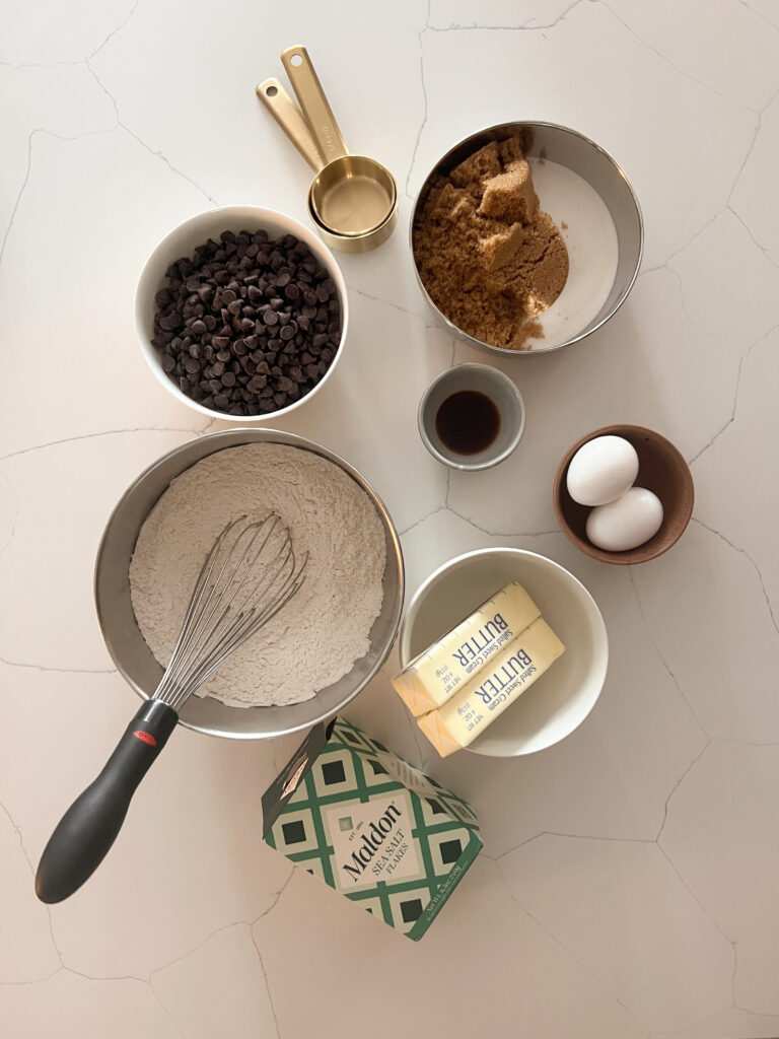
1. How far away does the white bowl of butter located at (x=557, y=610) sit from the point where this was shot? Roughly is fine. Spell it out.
sixty-three centimetres
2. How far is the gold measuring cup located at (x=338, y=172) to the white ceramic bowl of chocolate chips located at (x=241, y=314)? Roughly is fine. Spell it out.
fourteen centimetres
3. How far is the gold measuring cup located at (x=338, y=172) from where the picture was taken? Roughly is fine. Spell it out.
sixty-four centimetres
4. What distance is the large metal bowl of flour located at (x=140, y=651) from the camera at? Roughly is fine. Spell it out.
fifty-nine centimetres
